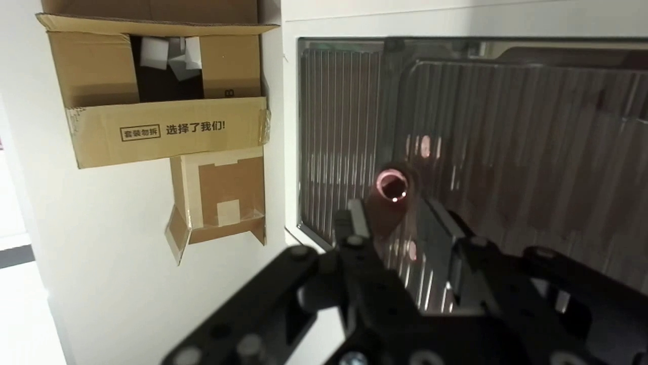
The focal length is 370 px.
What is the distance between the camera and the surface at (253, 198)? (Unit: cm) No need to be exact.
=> 142 centimeters
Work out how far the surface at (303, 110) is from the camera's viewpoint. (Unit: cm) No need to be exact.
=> 39 centimeters
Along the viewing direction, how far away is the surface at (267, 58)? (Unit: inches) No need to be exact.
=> 49 inches
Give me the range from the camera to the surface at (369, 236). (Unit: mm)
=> 132 millimeters
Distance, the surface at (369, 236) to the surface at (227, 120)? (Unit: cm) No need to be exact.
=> 119 centimeters
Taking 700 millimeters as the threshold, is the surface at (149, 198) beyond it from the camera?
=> Yes
